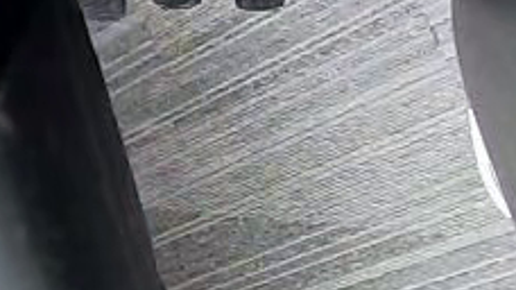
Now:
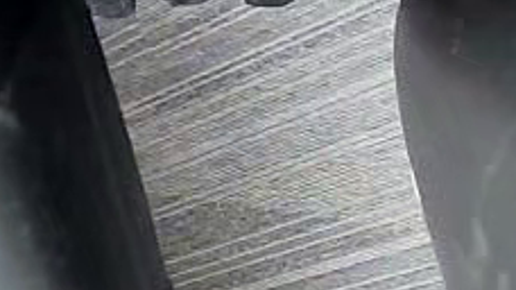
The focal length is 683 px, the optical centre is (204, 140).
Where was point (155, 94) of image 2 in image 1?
[172, 110]
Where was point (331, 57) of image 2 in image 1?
[347, 63]
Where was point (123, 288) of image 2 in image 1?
on the gripper
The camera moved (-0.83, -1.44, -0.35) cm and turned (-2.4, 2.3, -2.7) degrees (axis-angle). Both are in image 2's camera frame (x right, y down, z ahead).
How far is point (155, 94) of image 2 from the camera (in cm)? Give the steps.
In image 1: (172, 110)
Lens distortion: small
With the camera's turn undone = (172, 110) rotated by (2.4, -2.3, 2.7) degrees = (146, 79)
Parallax in y = 79 - 94 = -15 px
Pixels from centre = 79 - 140 = -61 px
Depth = (focal length × move down - pixels from centre × move ahead) / parallax = (683 × (-1.44) - (-61) × (-0.35)) / (-15) = (-983.52 - 21.35) / (-15) = -1004.87 / (-15) = 67.0 cm
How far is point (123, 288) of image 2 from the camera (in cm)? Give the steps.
In image 1: it moves with the camera, so can't triangulate
Estimated depth ≈ 6.1 cm
